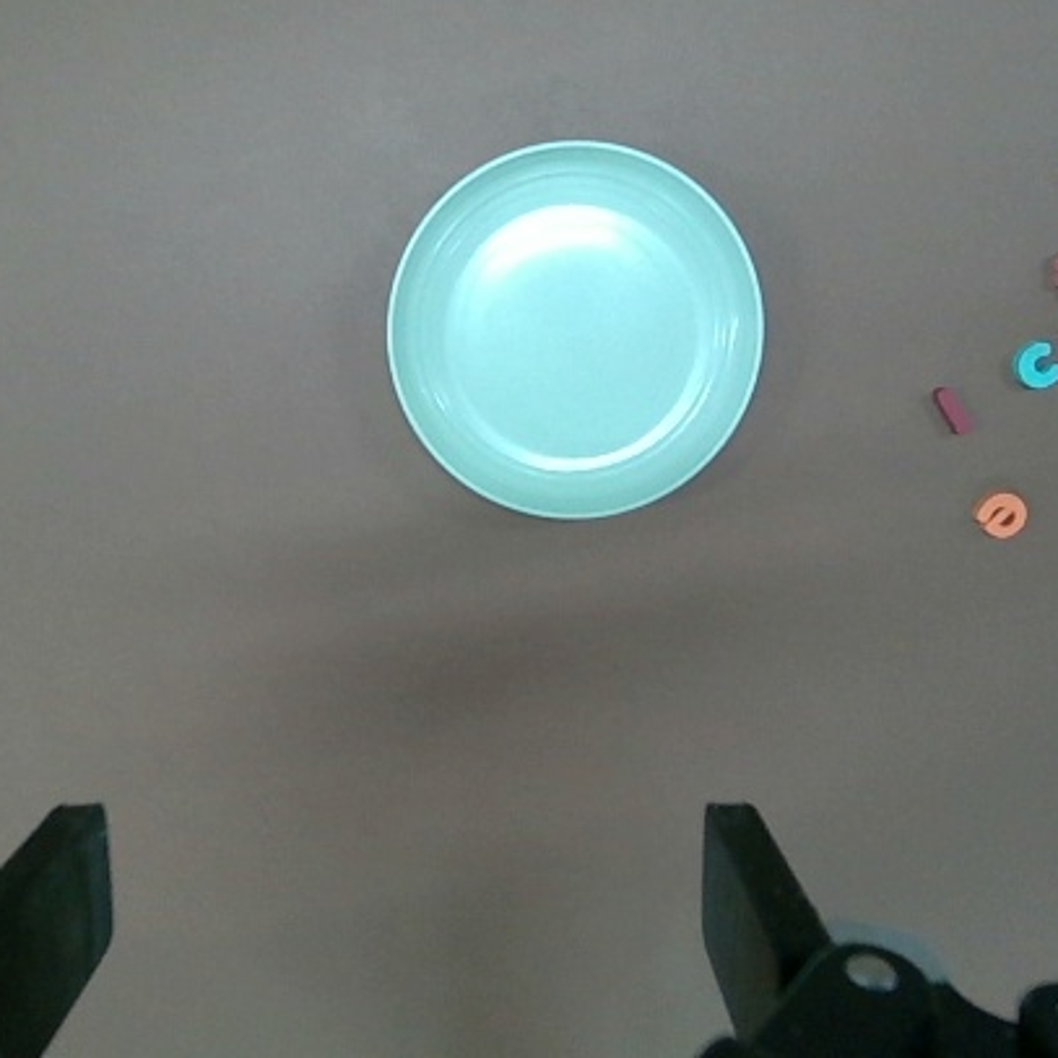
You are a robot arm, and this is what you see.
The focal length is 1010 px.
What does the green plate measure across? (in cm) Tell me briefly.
Probably around 19.6 cm.
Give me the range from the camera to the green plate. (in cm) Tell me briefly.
The camera is 54.6 cm from the green plate.
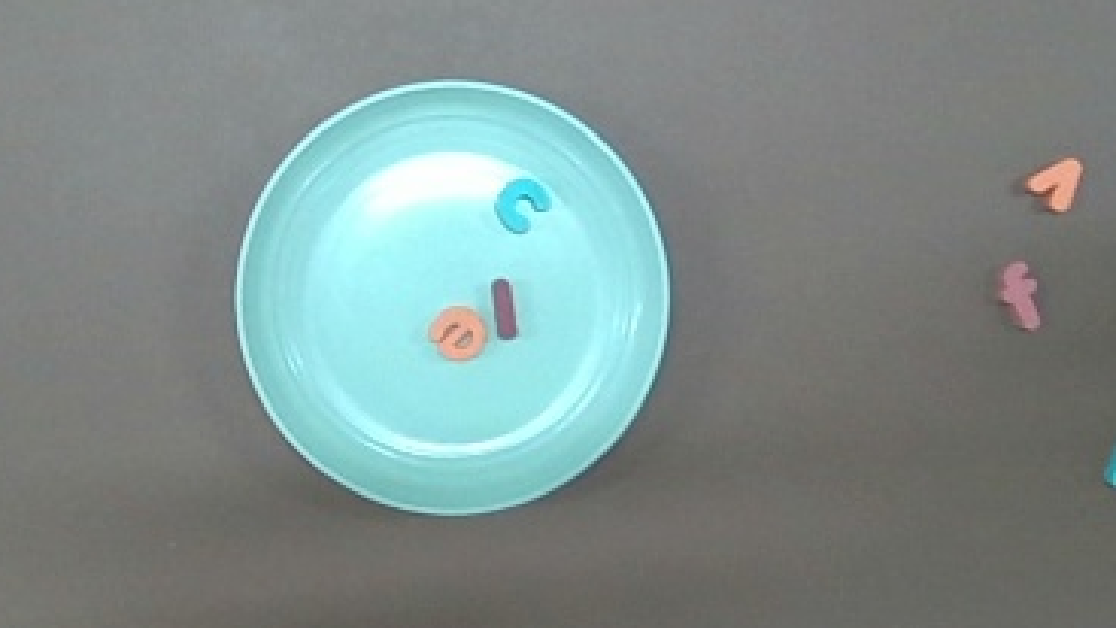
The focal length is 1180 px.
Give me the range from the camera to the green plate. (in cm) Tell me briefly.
The camera is 55.4 cm from the green plate.
